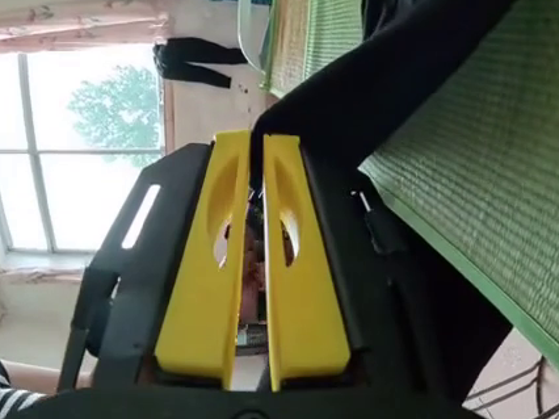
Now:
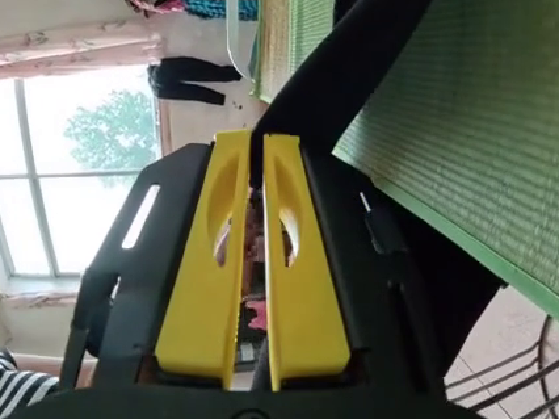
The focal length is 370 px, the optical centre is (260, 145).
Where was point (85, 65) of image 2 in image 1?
[91, 41]
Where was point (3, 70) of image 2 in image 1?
[6, 44]
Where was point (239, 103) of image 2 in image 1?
[245, 86]
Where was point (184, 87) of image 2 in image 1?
[190, 68]
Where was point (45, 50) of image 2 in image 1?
[50, 25]
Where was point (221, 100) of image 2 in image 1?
[227, 83]
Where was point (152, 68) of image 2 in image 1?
[158, 48]
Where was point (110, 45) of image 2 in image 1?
[117, 22]
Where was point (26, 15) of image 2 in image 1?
out of view
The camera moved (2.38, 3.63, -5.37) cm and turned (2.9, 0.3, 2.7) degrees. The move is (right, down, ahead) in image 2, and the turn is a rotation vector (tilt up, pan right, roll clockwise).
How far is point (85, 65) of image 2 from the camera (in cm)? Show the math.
Same point in image 1: (91, 41)
Lens distortion: too large to triangulate
Estimated depth ≈ 334.9 cm
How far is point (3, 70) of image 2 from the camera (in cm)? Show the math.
Same point in image 1: (6, 44)
Lens distortion: too large to triangulate
Estimated depth ≈ 325.7 cm
